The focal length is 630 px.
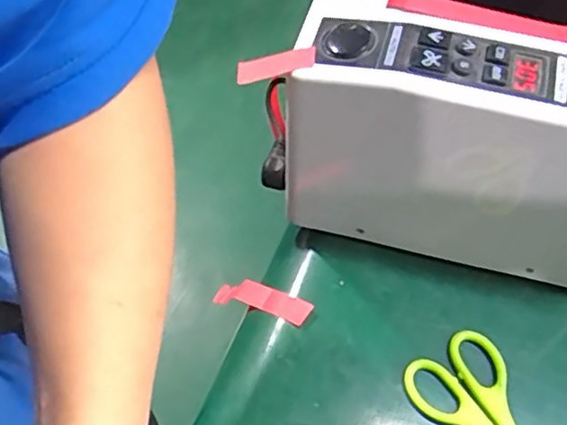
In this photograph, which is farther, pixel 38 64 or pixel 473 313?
pixel 473 313

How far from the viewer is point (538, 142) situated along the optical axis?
293 mm

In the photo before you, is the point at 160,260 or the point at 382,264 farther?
the point at 382,264

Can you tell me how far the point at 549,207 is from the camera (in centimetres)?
32.6

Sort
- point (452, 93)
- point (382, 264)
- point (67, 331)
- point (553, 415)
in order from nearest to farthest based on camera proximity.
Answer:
point (67, 331)
point (452, 93)
point (553, 415)
point (382, 264)

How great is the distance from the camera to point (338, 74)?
305 mm

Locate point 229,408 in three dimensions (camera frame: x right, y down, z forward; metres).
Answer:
(-0.030, 0.113, 0.367)

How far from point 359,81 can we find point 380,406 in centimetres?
18.4

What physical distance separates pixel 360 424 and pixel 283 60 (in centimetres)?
20.3

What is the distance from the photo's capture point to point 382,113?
1.018 feet

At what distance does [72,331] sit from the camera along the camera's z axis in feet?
0.744

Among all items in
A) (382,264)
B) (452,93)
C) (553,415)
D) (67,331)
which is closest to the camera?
(67,331)

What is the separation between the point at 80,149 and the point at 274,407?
7.72 inches

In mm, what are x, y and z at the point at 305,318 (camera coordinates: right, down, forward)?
(14, 65, 390)

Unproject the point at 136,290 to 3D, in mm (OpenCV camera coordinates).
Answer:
(-54, 29, 238)

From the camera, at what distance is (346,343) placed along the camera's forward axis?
38.3 cm

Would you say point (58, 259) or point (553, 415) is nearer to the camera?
point (58, 259)

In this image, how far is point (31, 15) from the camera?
0.228 metres

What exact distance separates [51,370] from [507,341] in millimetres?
262

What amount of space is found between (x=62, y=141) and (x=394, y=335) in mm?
230

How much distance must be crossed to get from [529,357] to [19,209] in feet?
0.951

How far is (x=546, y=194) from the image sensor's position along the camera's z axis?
0.319 metres

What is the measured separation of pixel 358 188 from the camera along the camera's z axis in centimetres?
36.9
